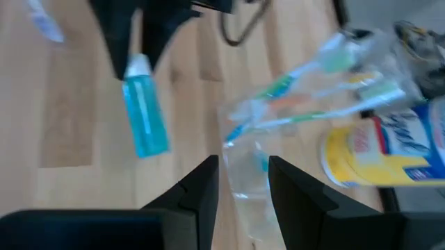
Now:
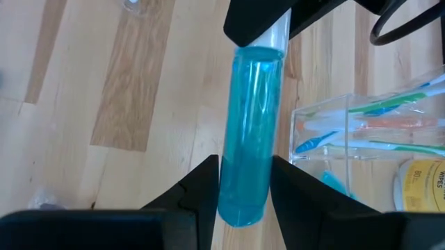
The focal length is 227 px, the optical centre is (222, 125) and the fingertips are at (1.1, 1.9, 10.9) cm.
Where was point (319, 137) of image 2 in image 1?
[241, 125]
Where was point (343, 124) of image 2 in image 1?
[250, 111]
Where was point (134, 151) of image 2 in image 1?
[81, 166]
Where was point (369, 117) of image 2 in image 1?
[269, 101]
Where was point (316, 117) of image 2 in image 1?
[234, 109]
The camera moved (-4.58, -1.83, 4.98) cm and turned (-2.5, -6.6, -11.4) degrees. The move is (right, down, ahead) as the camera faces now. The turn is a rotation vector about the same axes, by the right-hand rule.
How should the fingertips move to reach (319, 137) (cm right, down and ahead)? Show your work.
Same point in image 1: (241, 125)
Lens distortion: small
With the camera's turn undone = (241, 125) rotated by (2.5, 6.6, 11.4) degrees = (268, 122)
Disparity in x = 268 - 319 = -51 px
Pixels from centre = 268 - 222 = 46 px
Depth = (focal length * move right - pixels from centre * move ahead) / disparity = (227 * (-4.58) - 46 * 4.98) / (-51) = (-1039.66 - 229.08) / (-51) = -1268.74 / (-51) = 24.9 cm
Right of the camera = (x - centre x) * depth / focal length = (319 - 222) * 24.9 / 227 = 10.6 cm
Down from the camera = (y - centre y) * depth / focal length = (137 - 125) * 24.9 / 227 = 1.3 cm
Offset = (right, down, depth) - fingertips = (10.6, 1.3, 24.9) - (1.1, 1.9, 10.9) = (9.5, -0.6, 14.0) cm
Between the fingers? no
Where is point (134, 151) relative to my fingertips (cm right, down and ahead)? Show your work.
Same point in image 1: (81, 166)
Lens distortion: small
With the camera's turn undone = (81, 166) rotated by (2.5, 6.6, 11.4) degrees = (111, 129)
Disparity in x = 111 - 134 = -23 px
Pixels from centre = 111 - 222 = -111 px
Depth = (focal length * move right - pixels from centre * move ahead) / disparity = (227 * (-4.58) - (-111) * 4.98) / (-23) = (-1039.66 - (-552.78)) / (-23) = -486.88 / (-23) = 21.2 cm
Right of the camera = (x - centre x) * depth / focal length = (134 - 222) * 21.2 / 227 = -8.2 cm
Down from the camera = (y - centre y) * depth / focal length = (151 - 125) * 21.2 / 227 = 2.4 cm
Offset = (right, down, depth) - fingertips = (-8.2, 2.4, 21.2) - (1.1, 1.9, 10.9) = (-9.3, 0.5, 10.3) cm
Between the fingers? no
